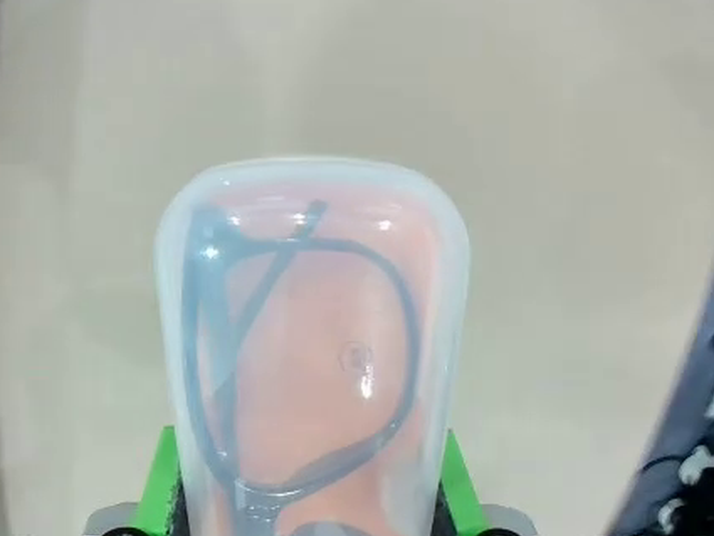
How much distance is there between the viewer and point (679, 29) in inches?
8.68

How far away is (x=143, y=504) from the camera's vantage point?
111mm

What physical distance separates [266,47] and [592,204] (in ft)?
0.470

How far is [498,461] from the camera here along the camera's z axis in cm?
27.5

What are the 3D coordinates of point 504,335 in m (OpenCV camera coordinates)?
(0.063, 0.028, 0.255)

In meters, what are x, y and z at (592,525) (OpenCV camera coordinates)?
(0.130, 0.137, 0.295)

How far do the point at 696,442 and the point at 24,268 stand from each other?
1552mm

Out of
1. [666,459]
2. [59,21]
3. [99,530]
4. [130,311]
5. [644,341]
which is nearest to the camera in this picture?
[99,530]

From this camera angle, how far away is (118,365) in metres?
0.243

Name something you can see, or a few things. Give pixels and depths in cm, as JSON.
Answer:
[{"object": "pinkish-red case", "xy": [313, 383], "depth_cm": 12.0}]

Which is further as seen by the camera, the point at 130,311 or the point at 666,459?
the point at 666,459

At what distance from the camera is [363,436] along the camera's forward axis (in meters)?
0.122

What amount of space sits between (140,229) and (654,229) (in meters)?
0.216

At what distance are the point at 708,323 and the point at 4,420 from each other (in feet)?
4.556

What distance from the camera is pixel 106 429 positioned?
0.251 metres

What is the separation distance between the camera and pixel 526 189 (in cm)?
23.6

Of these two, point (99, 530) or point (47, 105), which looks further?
point (47, 105)

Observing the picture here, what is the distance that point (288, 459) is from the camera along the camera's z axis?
4.79 inches
